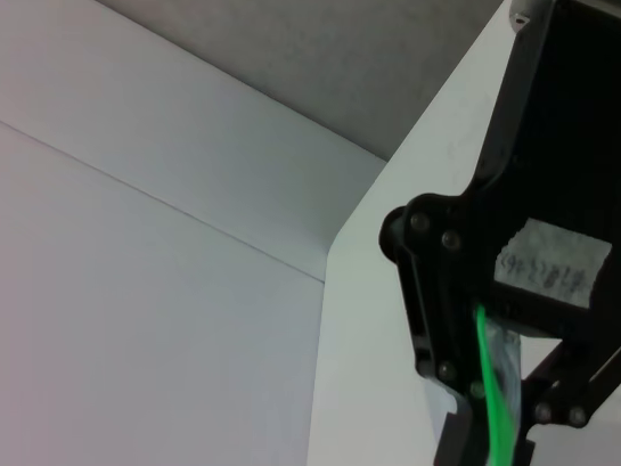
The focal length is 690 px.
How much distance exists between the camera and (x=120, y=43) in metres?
0.990

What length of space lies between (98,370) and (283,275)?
0.279m

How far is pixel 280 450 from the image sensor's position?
1.907 ft

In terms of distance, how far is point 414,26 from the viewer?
1.065 m

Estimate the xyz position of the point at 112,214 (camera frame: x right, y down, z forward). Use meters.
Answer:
(-0.199, -0.018, 0.694)

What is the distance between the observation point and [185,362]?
597 mm

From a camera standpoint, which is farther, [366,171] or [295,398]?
[366,171]

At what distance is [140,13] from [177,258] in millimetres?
530

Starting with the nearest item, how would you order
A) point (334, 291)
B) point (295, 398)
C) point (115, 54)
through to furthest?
point (295, 398), point (334, 291), point (115, 54)

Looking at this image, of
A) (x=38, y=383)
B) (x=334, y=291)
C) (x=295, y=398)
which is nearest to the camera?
(x=38, y=383)

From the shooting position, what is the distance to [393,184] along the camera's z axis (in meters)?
0.757

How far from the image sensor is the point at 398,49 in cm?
108.8

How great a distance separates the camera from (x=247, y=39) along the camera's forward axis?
1.084m

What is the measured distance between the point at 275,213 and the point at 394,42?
0.386 m

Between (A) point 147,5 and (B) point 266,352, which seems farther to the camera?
(A) point 147,5

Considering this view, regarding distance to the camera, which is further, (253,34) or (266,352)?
(253,34)

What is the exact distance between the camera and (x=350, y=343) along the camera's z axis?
0.638 metres

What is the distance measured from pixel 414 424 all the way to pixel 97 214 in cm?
38.4

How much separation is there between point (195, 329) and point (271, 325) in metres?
0.092

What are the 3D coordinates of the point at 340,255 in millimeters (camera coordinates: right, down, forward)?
(35, 27, 817)

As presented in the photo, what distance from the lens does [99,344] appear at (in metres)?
0.560

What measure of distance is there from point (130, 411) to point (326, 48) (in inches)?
28.49

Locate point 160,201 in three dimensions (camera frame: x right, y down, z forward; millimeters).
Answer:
(-164, -35, 755)
